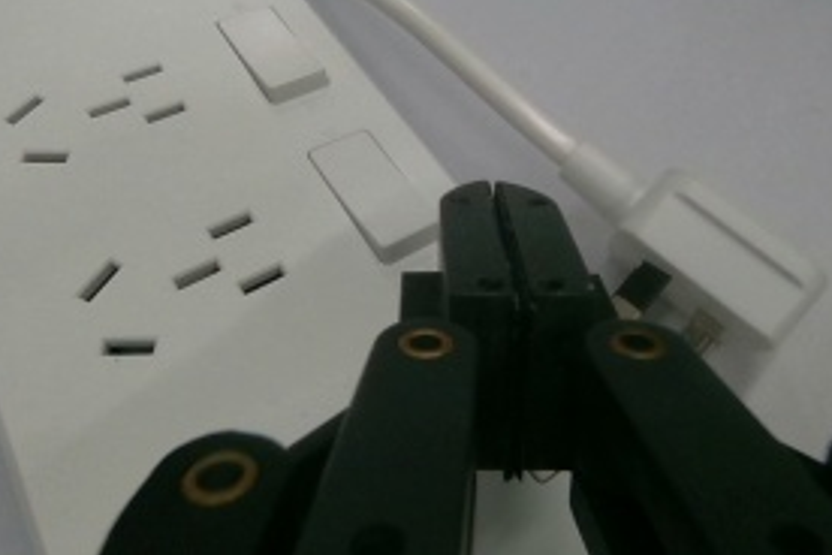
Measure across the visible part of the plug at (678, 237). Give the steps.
True size ~ 5.2 cm
Edges: (567, 158), (795, 321)
Apparent size = sqrt((795 - 567)**2 + (321 - 158)**2) = 280 px
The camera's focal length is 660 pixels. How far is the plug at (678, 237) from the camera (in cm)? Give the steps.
Depth = focal length * true size / apparent size = 660 * 5.2 / 280 = 12.3 cm
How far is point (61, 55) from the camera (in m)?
0.138
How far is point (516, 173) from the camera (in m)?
0.165
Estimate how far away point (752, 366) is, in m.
0.142
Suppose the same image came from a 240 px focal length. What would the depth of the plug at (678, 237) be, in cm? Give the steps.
Depth = focal length * true size / apparent size = 240 * 5.2 / 280 = 4.5 cm
